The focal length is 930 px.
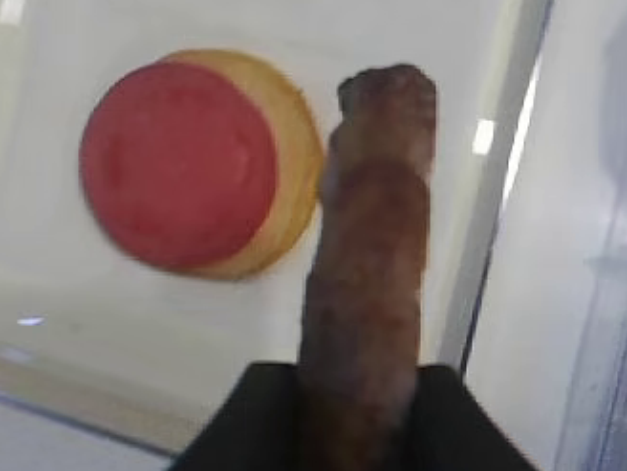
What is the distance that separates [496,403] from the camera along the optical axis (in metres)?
0.35

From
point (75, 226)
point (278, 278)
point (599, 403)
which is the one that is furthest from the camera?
point (75, 226)

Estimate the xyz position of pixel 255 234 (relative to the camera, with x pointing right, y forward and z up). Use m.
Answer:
(-0.022, 0.358, 0.000)

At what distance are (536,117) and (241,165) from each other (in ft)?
0.37

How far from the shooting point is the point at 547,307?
34.5cm

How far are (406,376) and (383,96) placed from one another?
42 millimetres

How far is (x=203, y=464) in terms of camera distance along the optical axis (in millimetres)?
91

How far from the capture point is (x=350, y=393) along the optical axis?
106 mm

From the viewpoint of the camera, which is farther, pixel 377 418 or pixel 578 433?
pixel 578 433

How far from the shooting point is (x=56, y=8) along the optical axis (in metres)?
0.41

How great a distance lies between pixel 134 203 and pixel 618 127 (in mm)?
186

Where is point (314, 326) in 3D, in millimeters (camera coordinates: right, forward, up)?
(0, 111, -11)

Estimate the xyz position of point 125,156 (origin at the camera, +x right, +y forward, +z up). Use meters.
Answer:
(-0.074, 0.370, 0.031)

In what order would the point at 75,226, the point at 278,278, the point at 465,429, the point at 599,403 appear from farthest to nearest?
the point at 75,226, the point at 278,278, the point at 599,403, the point at 465,429

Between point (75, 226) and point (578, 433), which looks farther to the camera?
point (75, 226)

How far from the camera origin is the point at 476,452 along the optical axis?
3.63 inches

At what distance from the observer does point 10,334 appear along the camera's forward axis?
41.4 centimetres

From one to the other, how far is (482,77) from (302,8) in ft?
0.26

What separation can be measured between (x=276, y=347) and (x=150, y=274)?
0.06 metres

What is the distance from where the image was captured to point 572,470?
13.37 inches

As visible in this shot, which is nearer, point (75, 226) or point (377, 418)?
point (377, 418)

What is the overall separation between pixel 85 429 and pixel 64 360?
1.32 inches

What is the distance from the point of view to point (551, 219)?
0.35m
